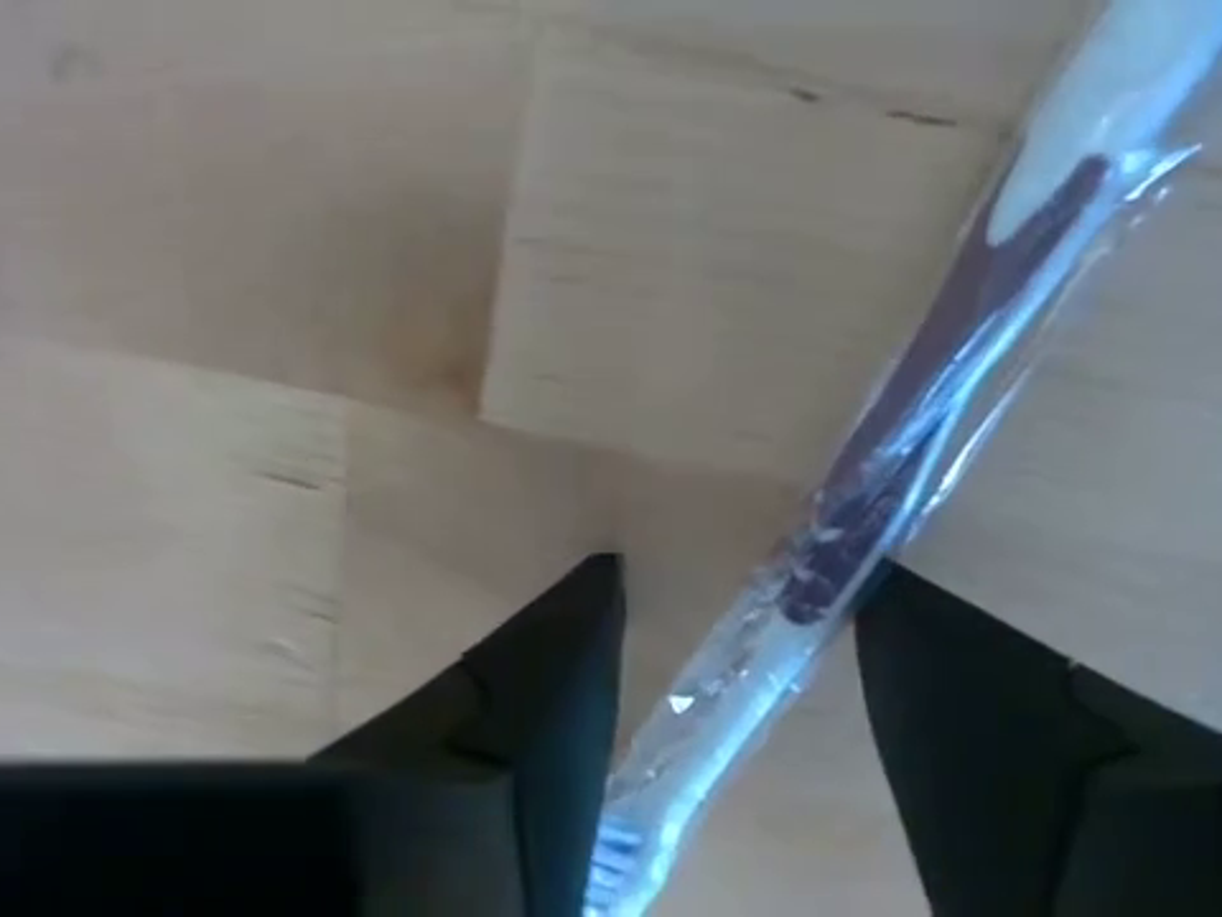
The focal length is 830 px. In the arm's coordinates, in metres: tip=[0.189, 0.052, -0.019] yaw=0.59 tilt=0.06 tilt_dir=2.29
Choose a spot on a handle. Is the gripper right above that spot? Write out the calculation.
Handle: pixel (754, 655)
Where the gripper would land: (747, 595)
Offset right in the picture ≈ 0.001 m
Offset up in the picture ≈ -0.008 m
Picture right, in the arm's axes = (cos(yaw), sin(yaw)) = (cos(0.59), sin(0.59)) = (0.831, 0.556)
Picture up, in the arm's axes = (-sin(yaw), cos(yaw)) = (-0.556, 0.831)
Move = offset right × picture right + offset up × picture up = 0.001 × (0.831, 0.556) + (-0.008) × (-0.556, 0.831) = (0.005, -0.006) m
Goal = tip + move = (0.189, 0.052) + (0.005, -0.006) = (0.194, 0.046) m
Length of the move = √(0.005² + (-0.006)²) = 0.008 m
Lined up (within 0.02 m)? 0.008 < 0.02, so yes
